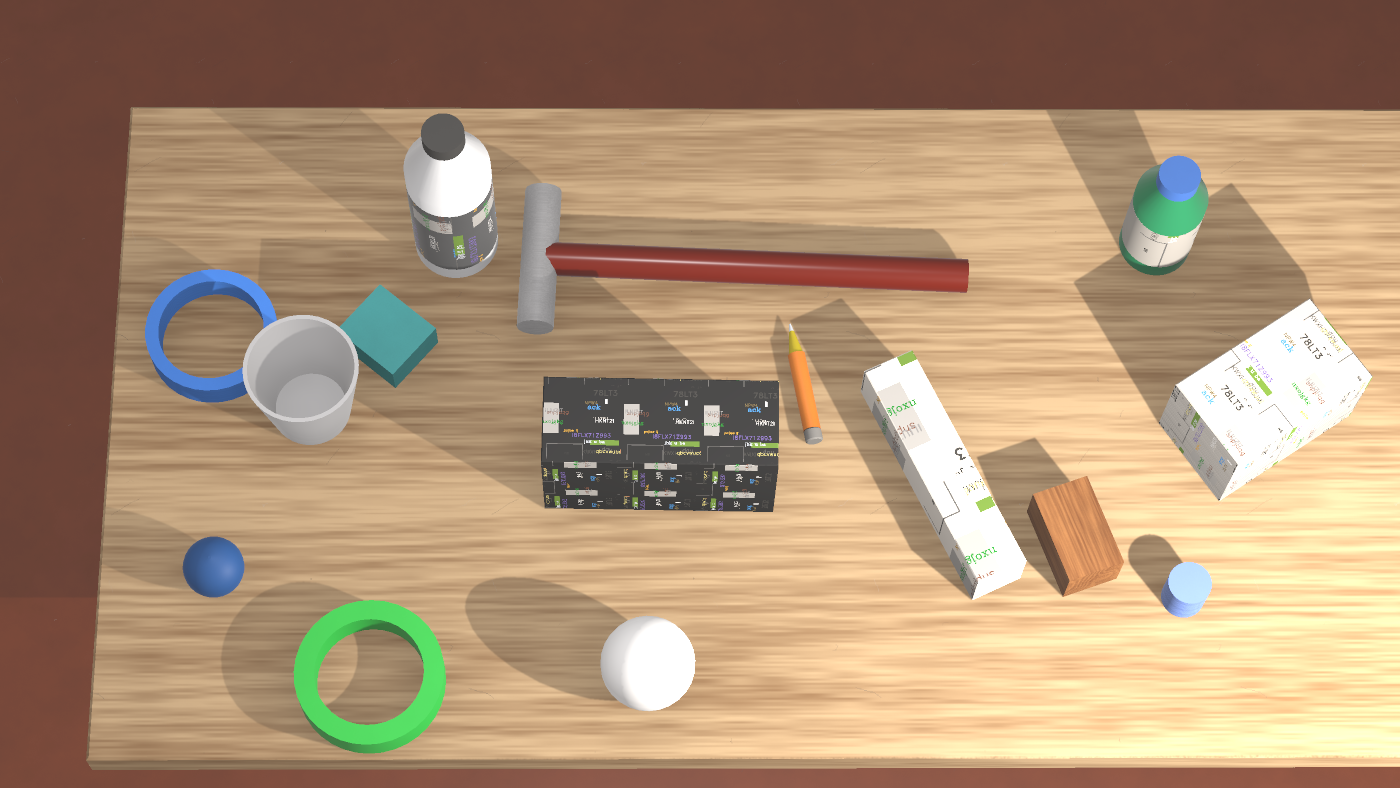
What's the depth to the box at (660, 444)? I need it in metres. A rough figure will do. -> 2.1
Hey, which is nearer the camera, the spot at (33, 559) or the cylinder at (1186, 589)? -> cylinder at (1186, 589)
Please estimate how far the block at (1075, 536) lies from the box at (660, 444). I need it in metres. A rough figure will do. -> 0.3
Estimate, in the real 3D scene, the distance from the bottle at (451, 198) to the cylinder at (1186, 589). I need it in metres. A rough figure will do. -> 0.6
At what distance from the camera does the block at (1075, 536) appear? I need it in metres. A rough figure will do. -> 2.2
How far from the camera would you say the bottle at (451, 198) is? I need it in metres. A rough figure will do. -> 2.1
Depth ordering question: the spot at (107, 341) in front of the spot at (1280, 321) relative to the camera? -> No
